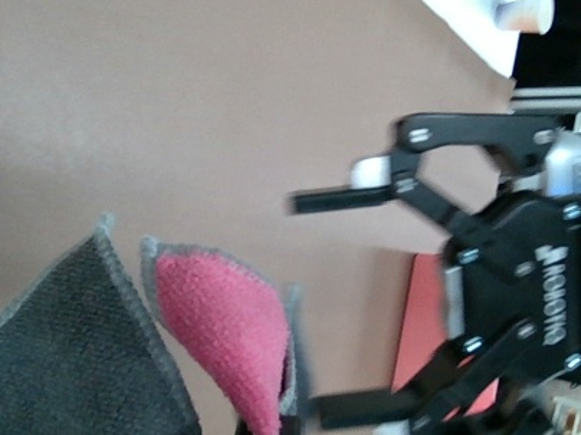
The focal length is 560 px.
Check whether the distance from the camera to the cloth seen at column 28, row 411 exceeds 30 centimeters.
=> No.
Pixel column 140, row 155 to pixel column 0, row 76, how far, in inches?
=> 5.4 inches.
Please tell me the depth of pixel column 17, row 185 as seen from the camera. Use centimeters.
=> 46.2 centimeters.
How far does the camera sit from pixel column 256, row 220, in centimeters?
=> 66.8 centimeters.
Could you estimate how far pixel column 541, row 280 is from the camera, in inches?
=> 8.7 inches.
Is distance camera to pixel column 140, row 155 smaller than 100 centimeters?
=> Yes.
